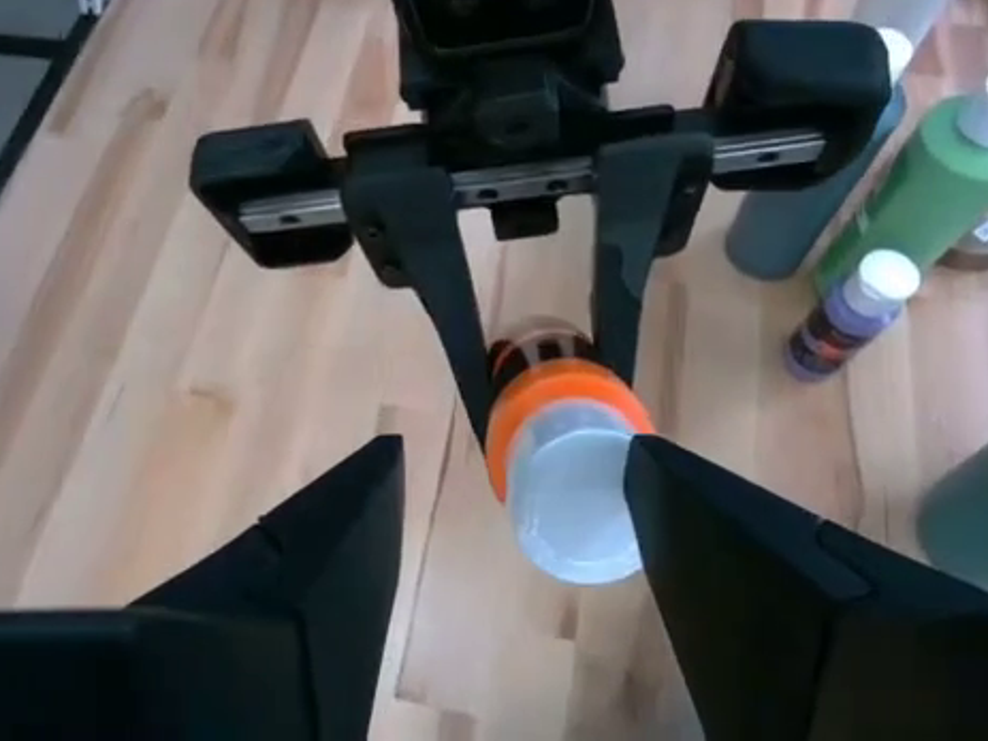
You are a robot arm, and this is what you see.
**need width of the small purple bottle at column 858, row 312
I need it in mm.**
31 mm

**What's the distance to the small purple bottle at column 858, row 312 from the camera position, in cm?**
34.0 cm

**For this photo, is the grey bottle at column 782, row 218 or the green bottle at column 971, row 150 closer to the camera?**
The green bottle

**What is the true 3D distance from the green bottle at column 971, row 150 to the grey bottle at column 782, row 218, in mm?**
99 mm

